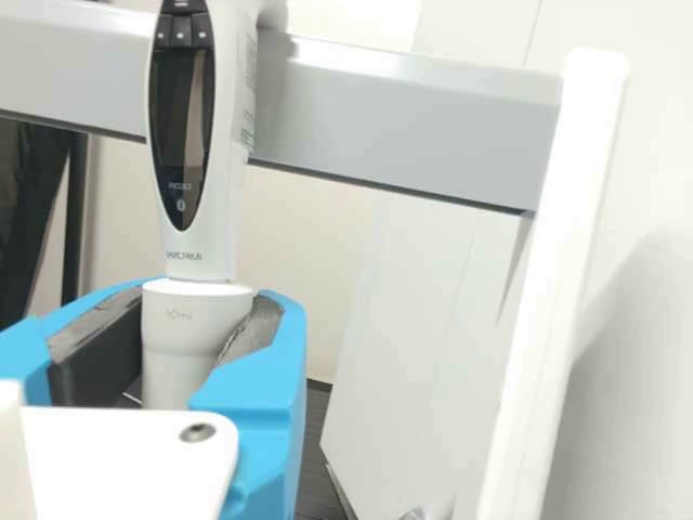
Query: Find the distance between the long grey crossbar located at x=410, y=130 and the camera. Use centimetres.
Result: 17.3 cm
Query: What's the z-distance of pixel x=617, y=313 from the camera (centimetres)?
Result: 21.8 cm
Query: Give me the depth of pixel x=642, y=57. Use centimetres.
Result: 21.6 cm
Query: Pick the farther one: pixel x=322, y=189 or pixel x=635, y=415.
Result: Pixel x=322, y=189
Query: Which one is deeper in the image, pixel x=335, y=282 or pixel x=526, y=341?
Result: Pixel x=335, y=282
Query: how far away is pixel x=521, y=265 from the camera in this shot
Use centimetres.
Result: 17.0 cm
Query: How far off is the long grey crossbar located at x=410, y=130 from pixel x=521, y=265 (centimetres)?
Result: 6.3 cm
